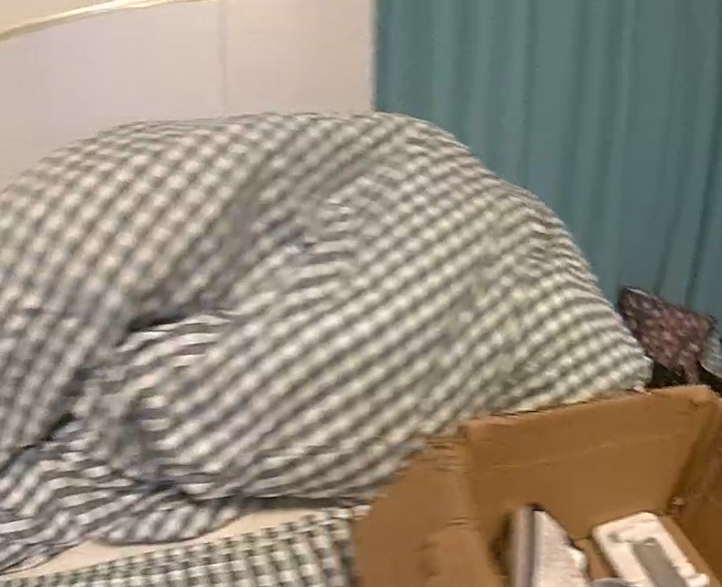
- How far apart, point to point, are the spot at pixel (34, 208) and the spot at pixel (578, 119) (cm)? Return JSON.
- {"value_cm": 150}
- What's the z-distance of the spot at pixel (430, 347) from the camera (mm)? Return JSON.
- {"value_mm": 466}
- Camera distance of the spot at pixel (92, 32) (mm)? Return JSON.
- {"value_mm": 1027}
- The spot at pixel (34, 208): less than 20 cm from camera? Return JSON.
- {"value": false}
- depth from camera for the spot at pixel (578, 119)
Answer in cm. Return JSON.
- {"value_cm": 152}
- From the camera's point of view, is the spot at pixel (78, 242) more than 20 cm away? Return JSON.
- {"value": true}
